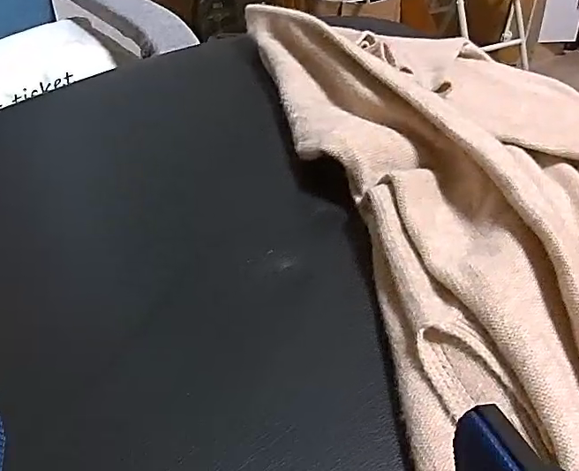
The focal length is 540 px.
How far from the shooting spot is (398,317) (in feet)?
0.919

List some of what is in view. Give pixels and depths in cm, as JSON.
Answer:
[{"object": "beige knitted sweater", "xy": [493, 244], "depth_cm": 28.5}, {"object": "black leather-look worktop", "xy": [140, 299], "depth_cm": 30.0}]

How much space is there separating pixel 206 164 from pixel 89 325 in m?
0.161

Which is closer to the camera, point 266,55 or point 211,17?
point 266,55

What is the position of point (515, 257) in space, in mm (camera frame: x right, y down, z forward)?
(120, 11, 269)

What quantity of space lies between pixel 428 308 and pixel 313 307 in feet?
0.217

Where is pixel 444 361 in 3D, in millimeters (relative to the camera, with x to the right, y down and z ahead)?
(76, 60, 250)

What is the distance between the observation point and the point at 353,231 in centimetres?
34.8

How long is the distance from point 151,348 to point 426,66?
37.0cm

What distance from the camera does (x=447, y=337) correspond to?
10.04 inches

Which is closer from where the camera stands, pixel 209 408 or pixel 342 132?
pixel 209 408

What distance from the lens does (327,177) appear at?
39.0 centimetres

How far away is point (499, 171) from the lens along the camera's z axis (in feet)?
0.984

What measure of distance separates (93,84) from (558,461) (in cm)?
48.3

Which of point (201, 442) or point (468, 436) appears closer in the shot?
point (468, 436)

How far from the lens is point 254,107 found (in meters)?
0.460

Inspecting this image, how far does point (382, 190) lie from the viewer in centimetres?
32.7

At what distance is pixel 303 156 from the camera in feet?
1.280
